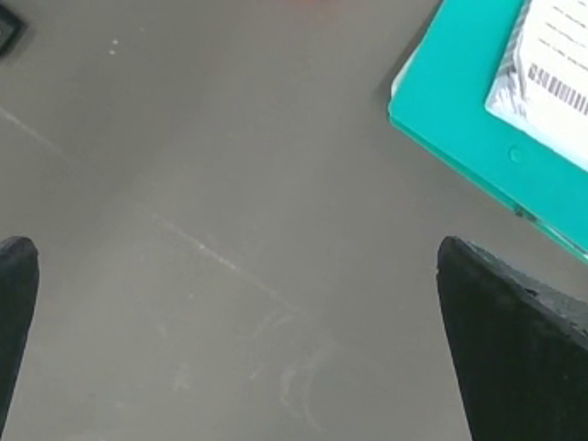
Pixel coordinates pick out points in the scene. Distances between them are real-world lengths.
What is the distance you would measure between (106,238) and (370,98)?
0.16 metres

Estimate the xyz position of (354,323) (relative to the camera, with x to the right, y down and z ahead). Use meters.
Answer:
(0.033, 0.056, 0.378)

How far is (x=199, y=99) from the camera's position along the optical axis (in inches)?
13.43

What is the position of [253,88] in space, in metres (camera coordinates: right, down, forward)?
(-0.021, -0.070, 0.346)

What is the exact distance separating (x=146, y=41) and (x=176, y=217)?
0.09 metres

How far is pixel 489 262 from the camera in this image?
129 millimetres

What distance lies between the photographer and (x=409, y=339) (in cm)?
38.6

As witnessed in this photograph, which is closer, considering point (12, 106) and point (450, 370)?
point (12, 106)

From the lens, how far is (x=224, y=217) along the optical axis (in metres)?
0.35

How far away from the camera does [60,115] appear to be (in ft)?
1.07

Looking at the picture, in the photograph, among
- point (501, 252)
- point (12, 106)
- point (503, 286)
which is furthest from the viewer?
point (501, 252)

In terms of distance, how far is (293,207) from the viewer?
0.36m

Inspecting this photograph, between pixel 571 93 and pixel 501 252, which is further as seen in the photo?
pixel 501 252

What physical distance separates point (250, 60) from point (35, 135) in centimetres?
11.6

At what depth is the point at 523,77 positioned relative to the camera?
0.34 m

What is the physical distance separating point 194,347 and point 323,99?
14.9 centimetres

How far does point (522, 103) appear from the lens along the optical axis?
1.139 ft

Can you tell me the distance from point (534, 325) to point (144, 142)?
26.6cm

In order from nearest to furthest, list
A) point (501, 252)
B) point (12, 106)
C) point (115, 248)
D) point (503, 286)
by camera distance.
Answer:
1. point (503, 286)
2. point (12, 106)
3. point (115, 248)
4. point (501, 252)

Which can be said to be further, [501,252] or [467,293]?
[501,252]

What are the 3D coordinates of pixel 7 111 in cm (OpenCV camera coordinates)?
(-14.2, -5.4, 32.1)

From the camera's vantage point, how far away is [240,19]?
33.9 centimetres

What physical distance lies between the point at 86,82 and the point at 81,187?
2.08 inches
